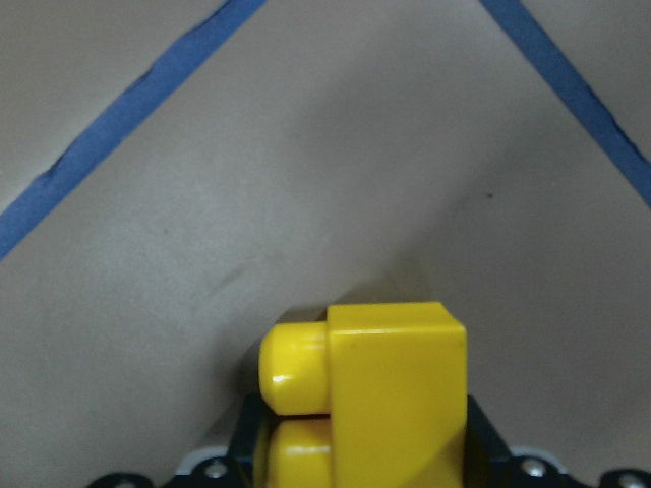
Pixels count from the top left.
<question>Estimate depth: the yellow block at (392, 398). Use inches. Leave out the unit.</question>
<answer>5.1</answer>
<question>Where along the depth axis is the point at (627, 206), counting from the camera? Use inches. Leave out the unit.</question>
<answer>6.1</answer>
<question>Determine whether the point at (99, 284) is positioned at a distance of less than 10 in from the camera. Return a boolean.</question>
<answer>true</answer>
